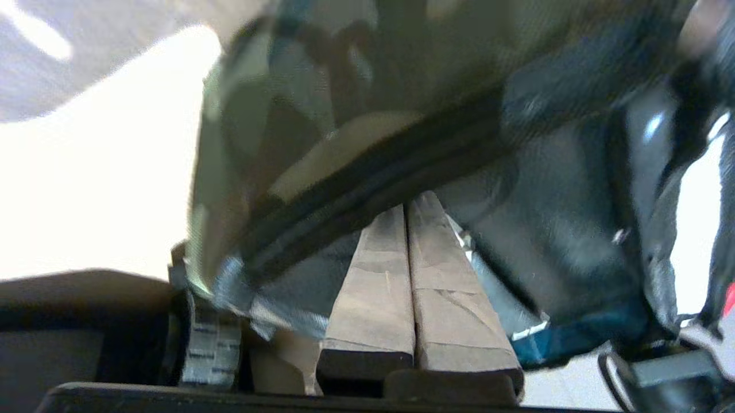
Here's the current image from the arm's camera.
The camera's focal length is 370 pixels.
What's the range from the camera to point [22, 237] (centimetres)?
It's roughly 32.2 cm from the lens.
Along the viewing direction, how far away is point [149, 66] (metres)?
Somewhere near 0.235 m.
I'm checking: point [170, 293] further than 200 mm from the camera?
Yes.
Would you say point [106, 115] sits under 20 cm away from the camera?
No.
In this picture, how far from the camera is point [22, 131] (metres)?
Roughly 0.250 m.
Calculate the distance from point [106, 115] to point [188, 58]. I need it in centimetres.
That's roughly 7.4 cm.
